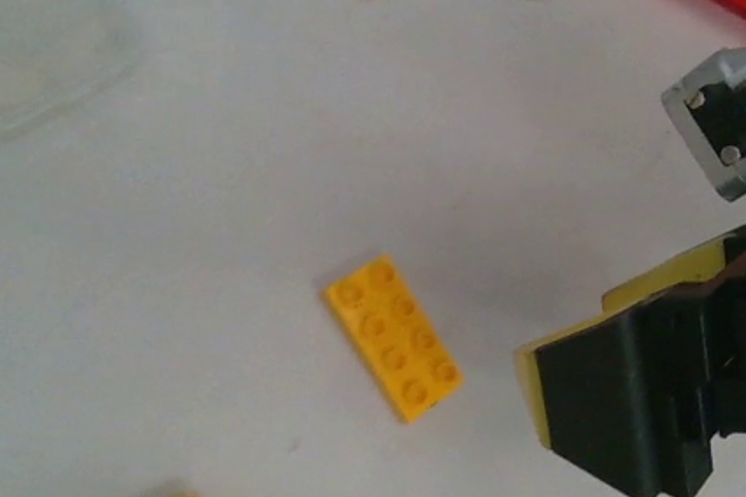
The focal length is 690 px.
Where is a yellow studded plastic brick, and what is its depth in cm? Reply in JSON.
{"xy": [416, 373], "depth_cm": 28.3}
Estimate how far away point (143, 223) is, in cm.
25.4
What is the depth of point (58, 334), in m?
0.233
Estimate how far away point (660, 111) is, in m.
0.408
